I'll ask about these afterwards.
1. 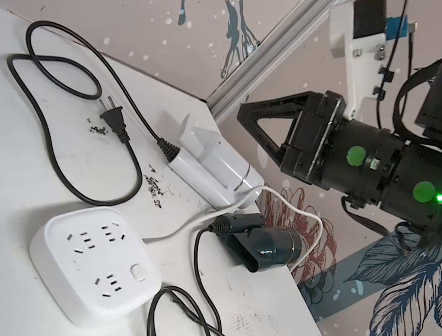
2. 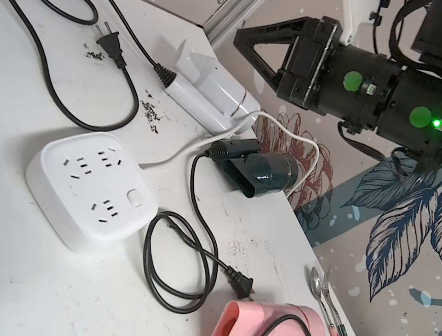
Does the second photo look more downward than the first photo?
yes
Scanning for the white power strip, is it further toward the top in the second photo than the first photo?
yes
